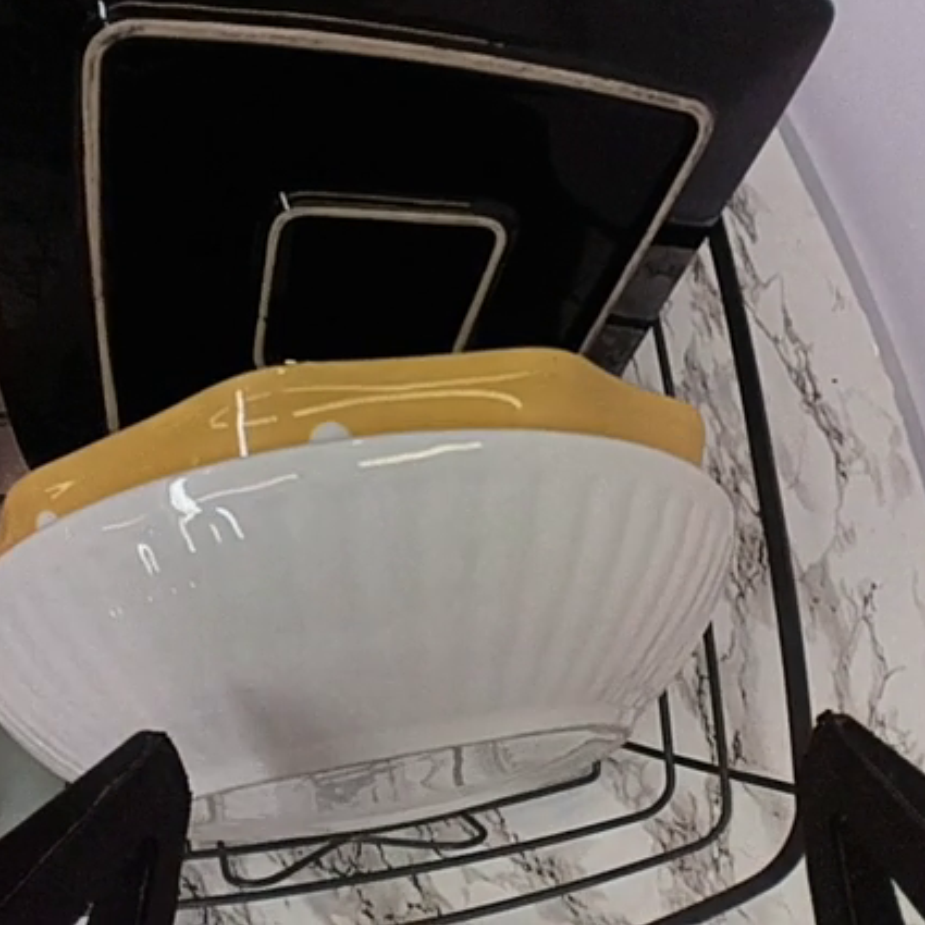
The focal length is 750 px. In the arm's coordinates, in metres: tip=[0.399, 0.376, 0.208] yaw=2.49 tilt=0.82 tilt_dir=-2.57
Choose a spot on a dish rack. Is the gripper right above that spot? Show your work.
Dish rack: pixel (453, 841)
Going straight down, the gripper lands at: (441, 743)
Gap right in the image ≈ 0.055 m
Gap up in the image ≈ -0.072 m
Image right, in the arm's axes = (cos(yaw), sin(yaw)) = (cos(2.49), sin(2.49)) = (-0.795, 0.606)
Image up, in the arm's axes = (-sin(yaw), cos(yaw)) = (-0.606, -0.795)
Move = gap right · image right + gap up · image up = 0.055 · (-0.795, 0.606) + (-0.072) · (-0.606, -0.795) = (0.000, 0.091) m
New position = tip + move = (0.399, 0.376) + (0.000, 0.091) = (0.399, 0.467) m
Distance to move = √(0.000² + 0.091²) = 0.091 m
Lined up (within 0.02 m)? 0.091 ≥ 0.02, so no
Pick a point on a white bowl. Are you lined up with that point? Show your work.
White bowl: pixel (397, 627)
Going straight down, the gripper lands at: (441, 743)
Gap right in the image ≈ -0.010 m
Gap up in the image ≈ 0.020 m
Image right, in the arm's axes = (cos(yaw), sin(yaw)) = (cos(2.49), sin(2.49)) = (-0.795, 0.606)
Image up, in the arm's axes = (-sin(yaw), cos(yaw)) = (-0.606, -0.795)
Move = gap right · image right + gap up · image up = -0.010 · (-0.795, 0.606) + 0.020 · (-0.606, -0.795) = (-0.004, -0.022) m
New position = tip + move = (0.399, 0.376) + (-0.004, -0.022) = (0.395, 0.354) m
Distance to move = √((-0.004)² + (-0.022)²) = 0.022 m
Lined up (within 0.02 m)? 0.022 ≥ 0.02, so no
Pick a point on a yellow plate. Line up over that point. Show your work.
Yellow plate: pixel (286, 405)
Going straight down, the gripper lands at: (441, 743)
Gap right in the image ≈ -0.029 m
Gap up in the image ≈ 0.053 m
Image right, in the arm's axes = (cos(yaw), sin(yaw)) = (cos(2.49), sin(2.49)) = (-0.795, 0.606)
Image up, in the arm's axes = (-sin(yaw), cos(yaw)) = (-0.606, -0.795)
Move = gap right · image right + gap up · image up = -0.029 · (-0.795, 0.606) + 0.053 · (-0.606, -0.795) = (-0.009, -0.060) m
New position = tip + move = (0.399, 0.376) + (-0.009, -0.060) = (0.390, 0.316) m
Distance to move = √((-0.009)² + (-0.060)²) = 0.061 m
Lined up already (within 0.02 m)? 0.061 ≥ 0.02, so no
